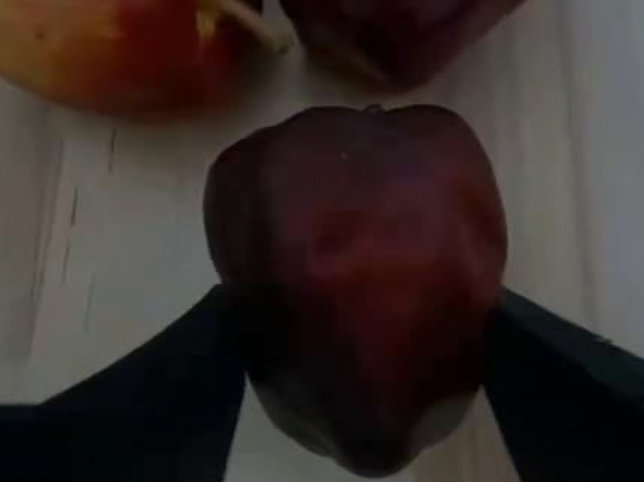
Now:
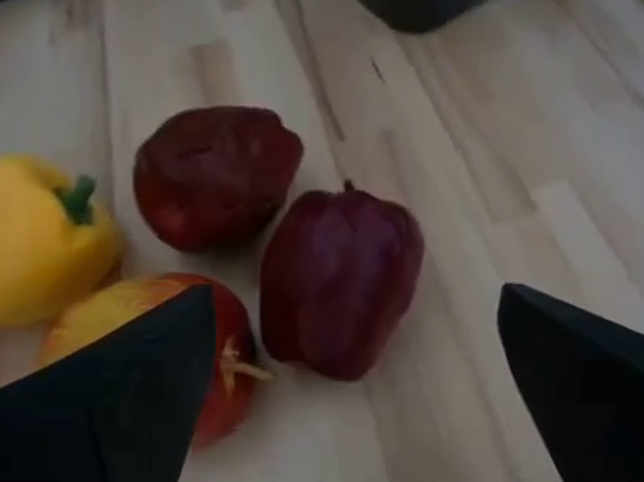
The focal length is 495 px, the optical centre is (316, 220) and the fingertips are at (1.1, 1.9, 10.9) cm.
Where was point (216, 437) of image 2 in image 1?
[164, 108]
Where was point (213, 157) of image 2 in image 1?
out of view
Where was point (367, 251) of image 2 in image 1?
out of view
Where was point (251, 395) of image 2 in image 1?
[242, 64]
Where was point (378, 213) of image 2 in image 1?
out of view
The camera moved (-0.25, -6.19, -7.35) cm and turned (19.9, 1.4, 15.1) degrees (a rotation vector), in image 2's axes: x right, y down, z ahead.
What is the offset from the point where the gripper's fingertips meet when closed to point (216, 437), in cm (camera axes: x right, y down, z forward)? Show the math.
Same point in image 1: (164, 108)
Lens distortion: small
With the camera's turn undone = (164, 108) rotated by (-19.9, -1.4, -15.1) degrees = (150, 325)
Parallax in y = 325 − 437 = -112 px
Pixels from centre = 325 − 220 = 105 px
Depth = (focal length × move down − pixels from centre × move ahead) ÷ parallax = (495 × (-6.19) − 105 × (-7.35)) ÷ (-112) = (-3064.05 − (-771.75)) ÷ (-112) = -2292.3 ÷ (-112) = 20.5 cm
Right of the camera = (x − centre x) × depth ÷ focal length = (216 − 316) × 20.5 ÷ 495 = -4.1 cm
Down from the camera = (y − centre y) × depth ÷ focal length = (437 − 220) × 20.5 ÷ 495 = 9.0 cm
From the fingertips = (right, down, depth) − fingertips = (-4.1, 9.0, 20.5) − (1.1, 1.9, 10.9) = (-5.2, 7.1, 9.6) cm
Between the fingers? no
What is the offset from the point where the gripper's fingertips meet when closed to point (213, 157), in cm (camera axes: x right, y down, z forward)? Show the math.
Same point in image 1: out of view, so can't triangulate
Depth ≈ 22.2 cm
Right of the camera = (x − centre x) × depth ÷ focal length = (213 − 316) × 22.2 ÷ 495 = -4.6 cm
Down from the camera = (y − centre y) × depth ÷ focal length = (157 − 220) × 22.2 ÷ 495 = -2.8 cm
From the fingertips = (right, down, depth) − fingertips = (-4.6, -2.8, 22.2) − (1.1, 1.9, 10.9) = (-5.7, -4.7, 11.3) cm
Between the fingers? no
